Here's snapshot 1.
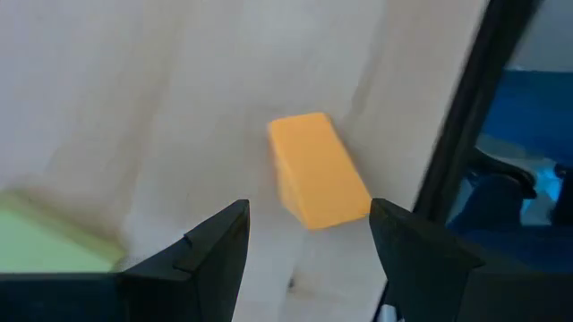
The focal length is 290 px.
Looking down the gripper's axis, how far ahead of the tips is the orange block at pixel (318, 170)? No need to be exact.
2 cm
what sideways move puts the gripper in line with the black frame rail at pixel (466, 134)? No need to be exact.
right 9 cm
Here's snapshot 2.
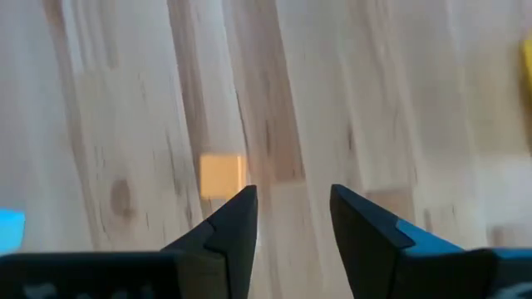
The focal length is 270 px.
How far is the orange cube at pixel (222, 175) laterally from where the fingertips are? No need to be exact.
left 4 cm
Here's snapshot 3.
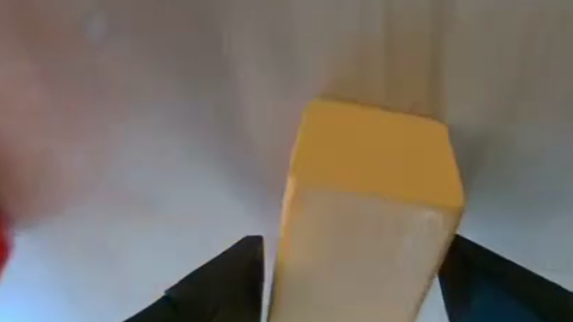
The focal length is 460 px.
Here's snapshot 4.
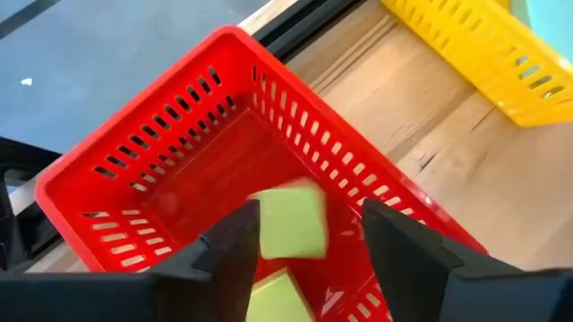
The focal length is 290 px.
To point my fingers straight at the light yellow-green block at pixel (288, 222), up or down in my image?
down
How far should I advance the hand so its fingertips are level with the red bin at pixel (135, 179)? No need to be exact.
5 cm
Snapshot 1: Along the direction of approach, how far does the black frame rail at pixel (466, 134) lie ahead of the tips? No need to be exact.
5 cm
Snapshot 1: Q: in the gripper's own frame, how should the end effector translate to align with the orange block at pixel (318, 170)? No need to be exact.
right 0 cm / up 1 cm
